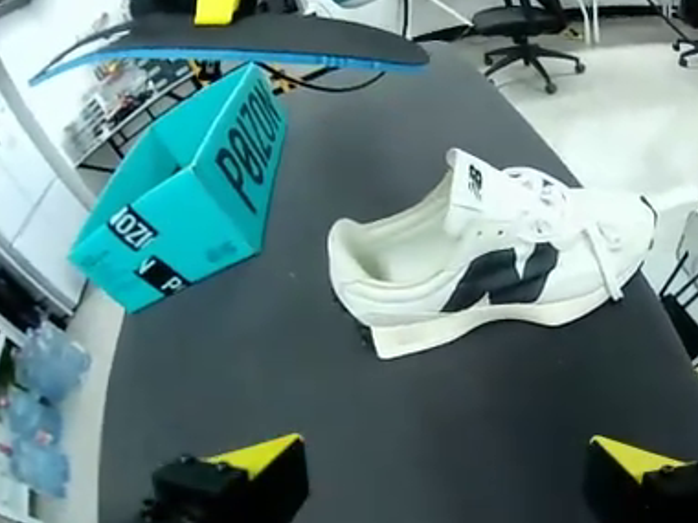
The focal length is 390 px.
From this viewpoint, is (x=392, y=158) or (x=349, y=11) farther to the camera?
(x=349, y=11)

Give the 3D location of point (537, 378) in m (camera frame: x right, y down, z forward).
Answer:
(0.147, 0.092, 0.269)

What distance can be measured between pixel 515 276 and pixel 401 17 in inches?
128.68

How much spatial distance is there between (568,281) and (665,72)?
265.6cm

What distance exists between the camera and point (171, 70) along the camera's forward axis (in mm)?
2420

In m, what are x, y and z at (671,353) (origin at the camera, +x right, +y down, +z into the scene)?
(0.258, 0.069, 0.227)

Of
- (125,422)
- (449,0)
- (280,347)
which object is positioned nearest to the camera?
(280,347)

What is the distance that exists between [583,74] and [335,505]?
2.599m

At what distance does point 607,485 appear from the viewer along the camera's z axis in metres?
0.070

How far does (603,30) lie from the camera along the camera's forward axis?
2347mm

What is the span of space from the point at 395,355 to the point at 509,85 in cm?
226.9

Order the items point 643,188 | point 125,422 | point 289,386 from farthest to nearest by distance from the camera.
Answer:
point 643,188, point 125,422, point 289,386

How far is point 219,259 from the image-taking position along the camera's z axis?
513 mm

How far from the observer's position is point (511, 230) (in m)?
0.256

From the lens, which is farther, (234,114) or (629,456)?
(234,114)

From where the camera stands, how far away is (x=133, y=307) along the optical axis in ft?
1.850

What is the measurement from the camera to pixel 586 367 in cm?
25.6

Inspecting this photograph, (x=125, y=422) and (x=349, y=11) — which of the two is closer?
(x=125, y=422)

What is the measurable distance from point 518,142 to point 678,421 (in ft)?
1.291

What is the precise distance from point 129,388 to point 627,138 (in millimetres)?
2016

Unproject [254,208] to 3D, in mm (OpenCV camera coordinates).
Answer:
(-135, -76, 536)

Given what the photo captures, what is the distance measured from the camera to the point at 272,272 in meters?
0.480

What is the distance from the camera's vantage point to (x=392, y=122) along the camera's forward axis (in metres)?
0.617
